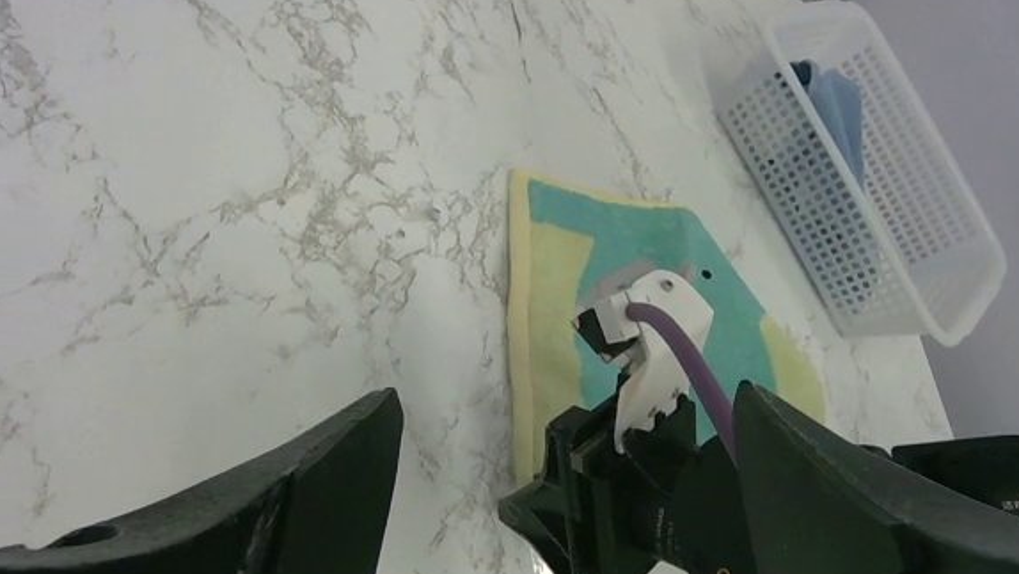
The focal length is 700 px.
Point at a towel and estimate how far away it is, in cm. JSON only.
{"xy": [583, 244], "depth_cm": 53.2}
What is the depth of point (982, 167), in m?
0.823
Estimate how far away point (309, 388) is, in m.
0.374
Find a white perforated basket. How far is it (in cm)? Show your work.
Pixel: (854, 240)
Edge pixels: (771, 21), (952, 343)
Size in pixels = sqrt((952 - 771)^2 + (343 - 21)^2) = 369 px
Actual size ≈ 33.5 cm
Distance = focal length * actual size / size in pixels = 700 * 33.5 / 369 = 63.6 cm
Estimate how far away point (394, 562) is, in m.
0.370
